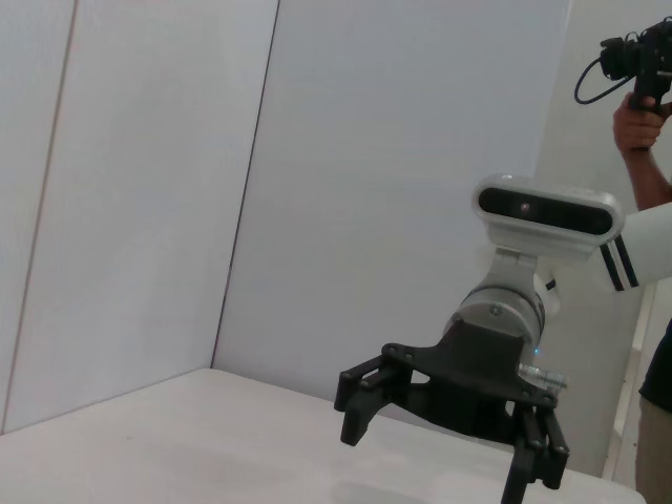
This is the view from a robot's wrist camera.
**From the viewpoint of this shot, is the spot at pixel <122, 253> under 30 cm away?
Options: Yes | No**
No

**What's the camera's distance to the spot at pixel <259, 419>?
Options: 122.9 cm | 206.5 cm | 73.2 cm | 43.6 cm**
73.2 cm

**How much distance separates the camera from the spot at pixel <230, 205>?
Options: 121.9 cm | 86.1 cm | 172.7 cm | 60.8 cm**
86.1 cm

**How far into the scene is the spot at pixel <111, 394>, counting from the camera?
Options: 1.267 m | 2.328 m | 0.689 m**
0.689 m

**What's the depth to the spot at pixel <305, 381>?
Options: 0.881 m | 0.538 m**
0.881 m

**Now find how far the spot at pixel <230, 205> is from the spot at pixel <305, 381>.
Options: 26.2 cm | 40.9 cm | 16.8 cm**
26.2 cm

